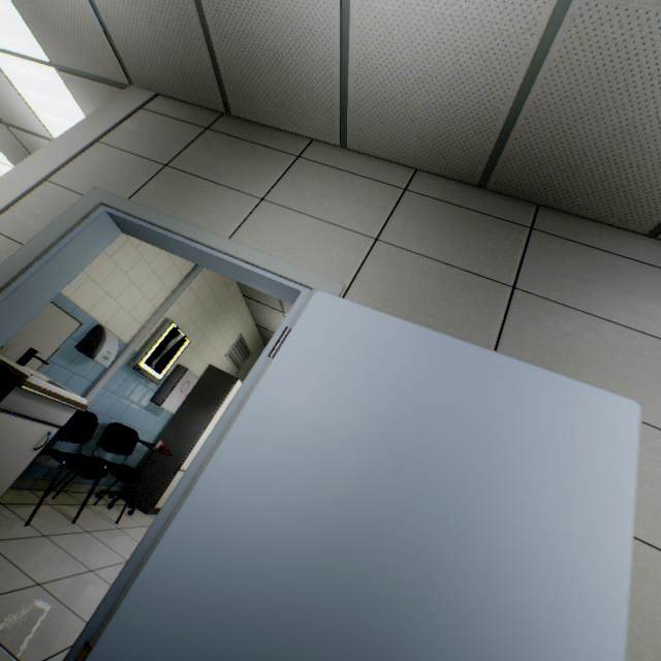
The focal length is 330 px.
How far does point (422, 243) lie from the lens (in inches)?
77.9

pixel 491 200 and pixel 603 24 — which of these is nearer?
pixel 603 24

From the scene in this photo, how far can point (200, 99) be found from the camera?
2.63 m

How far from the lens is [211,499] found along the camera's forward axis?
1256mm

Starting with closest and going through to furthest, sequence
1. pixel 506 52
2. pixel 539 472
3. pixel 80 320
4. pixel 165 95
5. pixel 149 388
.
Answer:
pixel 539 472 < pixel 506 52 < pixel 165 95 < pixel 80 320 < pixel 149 388

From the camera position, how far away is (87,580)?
2.34 m

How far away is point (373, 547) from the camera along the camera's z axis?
113cm

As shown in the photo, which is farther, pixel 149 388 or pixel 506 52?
pixel 149 388

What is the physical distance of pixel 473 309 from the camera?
5.76 ft

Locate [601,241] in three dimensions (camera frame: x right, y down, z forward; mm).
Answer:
(1609, -530, 1962)

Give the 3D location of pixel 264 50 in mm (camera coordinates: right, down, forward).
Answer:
(-414, -1771, 2088)

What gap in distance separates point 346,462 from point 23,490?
3.66 m

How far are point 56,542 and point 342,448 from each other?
281 cm

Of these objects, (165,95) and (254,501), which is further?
(165,95)

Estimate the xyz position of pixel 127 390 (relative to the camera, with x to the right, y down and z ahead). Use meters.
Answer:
(-2.42, 0.72, 3.94)

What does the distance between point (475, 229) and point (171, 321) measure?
349 cm

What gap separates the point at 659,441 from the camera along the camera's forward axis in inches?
56.2

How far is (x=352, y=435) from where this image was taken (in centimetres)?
133

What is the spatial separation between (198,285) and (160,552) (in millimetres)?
3656

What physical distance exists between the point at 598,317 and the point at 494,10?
154 centimetres

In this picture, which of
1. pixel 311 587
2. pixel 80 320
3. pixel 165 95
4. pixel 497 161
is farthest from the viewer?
pixel 80 320

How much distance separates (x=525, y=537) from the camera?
3.62ft

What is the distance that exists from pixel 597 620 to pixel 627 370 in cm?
110
